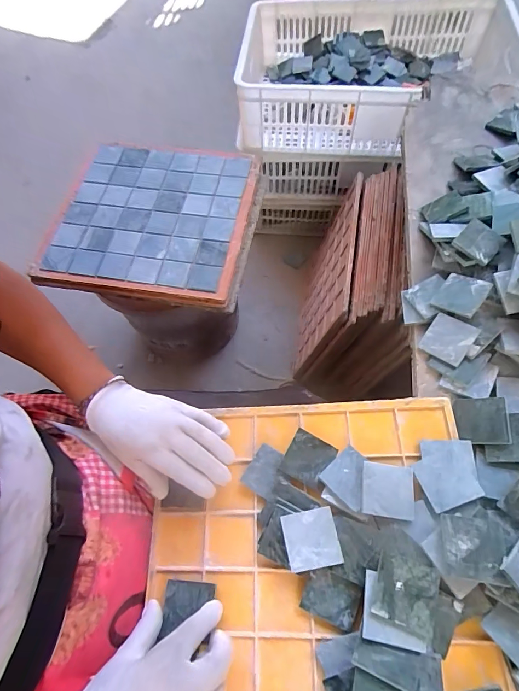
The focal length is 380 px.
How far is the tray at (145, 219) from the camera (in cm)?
70.1
